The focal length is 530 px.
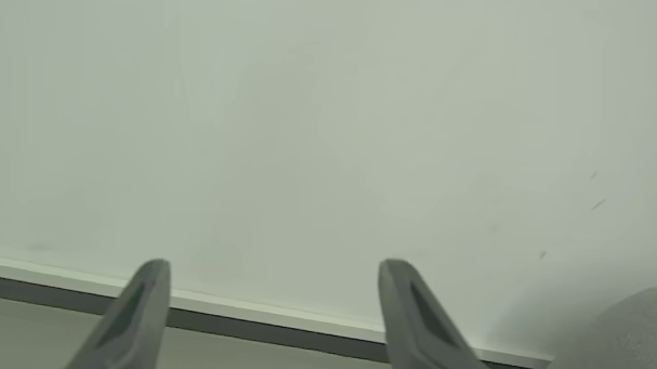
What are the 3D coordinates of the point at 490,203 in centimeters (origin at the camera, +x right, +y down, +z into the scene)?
(20.6, 2.7, 70.2)

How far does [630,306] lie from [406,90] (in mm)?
368

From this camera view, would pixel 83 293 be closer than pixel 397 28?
No

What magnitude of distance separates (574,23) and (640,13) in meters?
0.07

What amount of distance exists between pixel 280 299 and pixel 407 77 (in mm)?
344

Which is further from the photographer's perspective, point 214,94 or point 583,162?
point 583,162

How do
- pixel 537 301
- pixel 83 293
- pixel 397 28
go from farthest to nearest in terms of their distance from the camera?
pixel 537 301 > pixel 83 293 > pixel 397 28

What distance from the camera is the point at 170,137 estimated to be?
59.6cm

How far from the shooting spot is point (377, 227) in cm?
69.5

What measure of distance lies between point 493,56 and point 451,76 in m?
0.05

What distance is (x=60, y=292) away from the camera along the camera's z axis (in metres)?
0.68

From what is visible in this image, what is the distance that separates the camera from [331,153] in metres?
0.64

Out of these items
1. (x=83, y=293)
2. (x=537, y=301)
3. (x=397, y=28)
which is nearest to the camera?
(x=397, y=28)

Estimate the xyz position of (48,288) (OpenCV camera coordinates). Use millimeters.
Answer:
(-378, 141, 670)

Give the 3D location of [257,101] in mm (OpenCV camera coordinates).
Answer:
(-80, -92, 592)

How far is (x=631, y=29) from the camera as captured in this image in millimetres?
615

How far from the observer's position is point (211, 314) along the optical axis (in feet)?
2.40

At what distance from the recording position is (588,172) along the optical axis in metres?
0.70

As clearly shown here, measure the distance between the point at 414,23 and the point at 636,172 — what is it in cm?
36.1

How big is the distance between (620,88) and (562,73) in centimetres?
7.7

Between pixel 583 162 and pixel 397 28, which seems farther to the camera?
pixel 583 162

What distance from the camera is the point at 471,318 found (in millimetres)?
797

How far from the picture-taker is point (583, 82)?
0.64m
